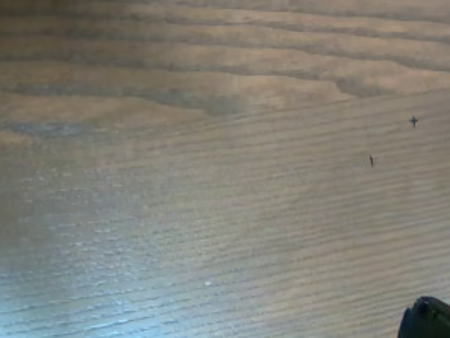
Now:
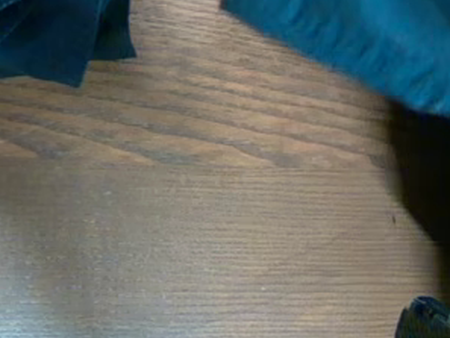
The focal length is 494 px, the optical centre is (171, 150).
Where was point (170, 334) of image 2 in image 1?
out of view
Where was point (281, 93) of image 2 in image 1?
[207, 9]
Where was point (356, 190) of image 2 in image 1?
[321, 130]
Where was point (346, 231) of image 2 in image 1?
[311, 187]
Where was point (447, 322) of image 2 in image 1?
on the gripper
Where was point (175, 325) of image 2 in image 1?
out of view
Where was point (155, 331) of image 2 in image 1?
out of view
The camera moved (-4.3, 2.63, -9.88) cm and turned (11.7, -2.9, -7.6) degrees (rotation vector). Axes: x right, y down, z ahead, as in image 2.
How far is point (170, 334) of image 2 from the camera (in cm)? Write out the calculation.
Match in image 1: out of view, so can't triangulate
Estimated depth ≈ 30.5 cm
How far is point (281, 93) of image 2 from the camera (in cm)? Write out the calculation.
Match in image 1: (207, 9)
Lens distortion: small
With the camera's turn undone = (207, 9) rotated by (-11.7, 2.9, 7.6) degrees = (242, 120)
Shift in x = 242 - 281 = -39 px
Pixels from centre = 242 - 171 = 71 px
Depth = (focal length * move right - pixels from centre * move ahead) / shift = (494 * (-4.3) - 71 * (-9.88)) / (-39) = (-2124.2 - (-701.48)) / (-39) = -1422.72 / (-39) = 36.5 cm
